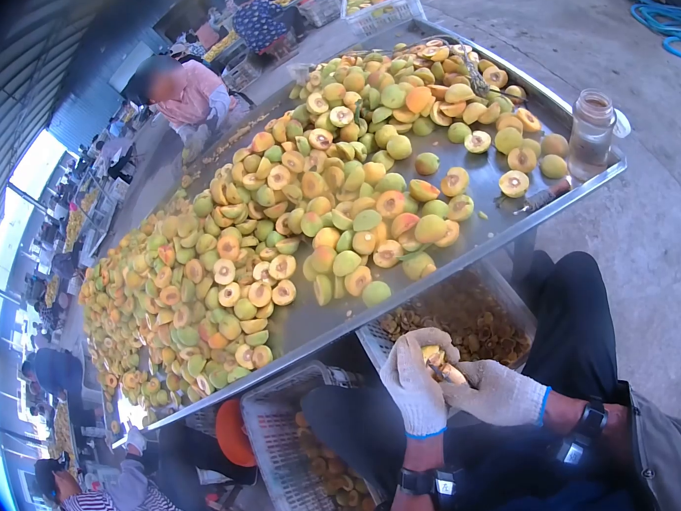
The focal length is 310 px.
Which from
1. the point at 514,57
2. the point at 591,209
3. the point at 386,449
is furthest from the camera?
the point at 514,57

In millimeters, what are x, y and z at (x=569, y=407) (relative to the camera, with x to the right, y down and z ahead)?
(259, 180, 249)

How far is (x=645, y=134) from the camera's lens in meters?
0.782

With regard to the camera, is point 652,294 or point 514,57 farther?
point 514,57

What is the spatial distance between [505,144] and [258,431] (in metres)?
1.045

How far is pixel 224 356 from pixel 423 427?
59.3 centimetres

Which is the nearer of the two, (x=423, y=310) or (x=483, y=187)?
(x=483, y=187)

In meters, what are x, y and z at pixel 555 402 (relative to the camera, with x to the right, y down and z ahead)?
(0.244, 0.175, 0.260)

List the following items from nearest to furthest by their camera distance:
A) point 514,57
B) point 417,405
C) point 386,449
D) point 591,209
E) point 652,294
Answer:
point 417,405, point 386,449, point 652,294, point 591,209, point 514,57

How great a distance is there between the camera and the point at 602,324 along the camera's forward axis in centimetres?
32.4

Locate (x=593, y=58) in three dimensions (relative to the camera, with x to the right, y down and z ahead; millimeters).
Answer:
(1369, -1222, 1032)

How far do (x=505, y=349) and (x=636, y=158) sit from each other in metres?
1.034

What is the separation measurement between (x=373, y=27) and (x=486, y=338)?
4.589ft

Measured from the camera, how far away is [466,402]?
29.9 centimetres

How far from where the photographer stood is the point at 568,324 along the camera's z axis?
0.347 metres

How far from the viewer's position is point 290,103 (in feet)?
4.023

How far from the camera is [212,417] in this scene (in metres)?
1.092

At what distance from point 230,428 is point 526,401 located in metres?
0.969

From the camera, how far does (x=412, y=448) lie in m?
0.324

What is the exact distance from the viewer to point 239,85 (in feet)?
9.201

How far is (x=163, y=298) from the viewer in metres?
0.748

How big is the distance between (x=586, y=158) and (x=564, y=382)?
1.437 feet

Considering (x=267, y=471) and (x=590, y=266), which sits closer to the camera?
(x=590, y=266)
